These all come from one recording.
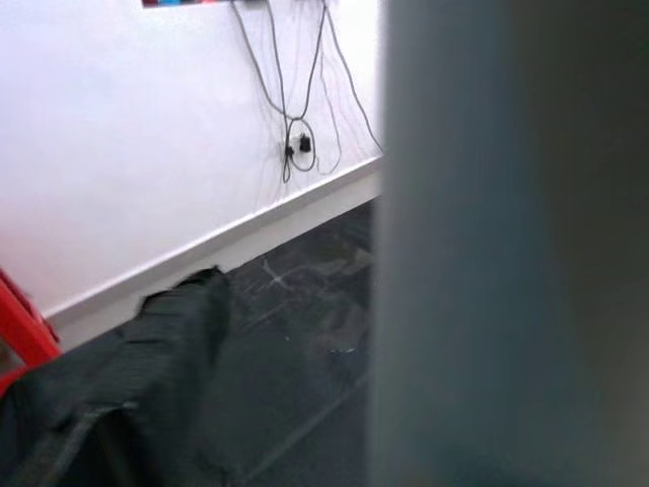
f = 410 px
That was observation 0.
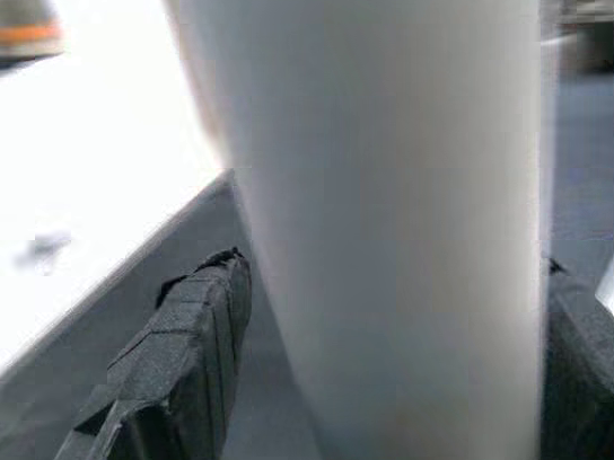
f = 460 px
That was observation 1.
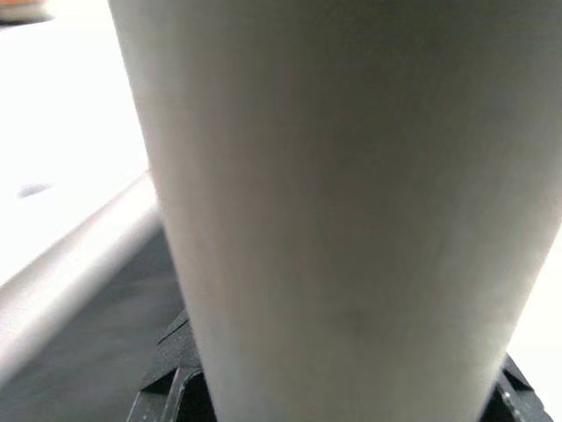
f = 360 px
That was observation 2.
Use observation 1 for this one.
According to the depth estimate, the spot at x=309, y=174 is 54 mm from the camera.
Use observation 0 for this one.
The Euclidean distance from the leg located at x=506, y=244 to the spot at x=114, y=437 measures 61 mm.
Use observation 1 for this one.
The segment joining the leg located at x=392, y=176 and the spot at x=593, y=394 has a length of 41 mm.
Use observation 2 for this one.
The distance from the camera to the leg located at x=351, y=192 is 41 mm.
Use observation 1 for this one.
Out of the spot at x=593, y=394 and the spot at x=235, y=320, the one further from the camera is the spot at x=235, y=320.
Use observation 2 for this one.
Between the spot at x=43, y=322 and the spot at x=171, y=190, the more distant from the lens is the spot at x=43, y=322.
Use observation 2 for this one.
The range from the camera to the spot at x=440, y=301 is 48 mm.
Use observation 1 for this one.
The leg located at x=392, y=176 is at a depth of 51 mm.
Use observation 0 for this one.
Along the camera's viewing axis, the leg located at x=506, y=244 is 58 mm out.
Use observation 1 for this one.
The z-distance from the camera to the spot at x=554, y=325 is 69 mm.
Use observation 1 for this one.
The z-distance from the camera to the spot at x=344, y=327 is 61 mm.
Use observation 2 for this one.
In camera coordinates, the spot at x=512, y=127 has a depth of 39 mm.
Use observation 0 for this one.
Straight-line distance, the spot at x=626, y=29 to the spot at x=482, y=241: 50 mm.
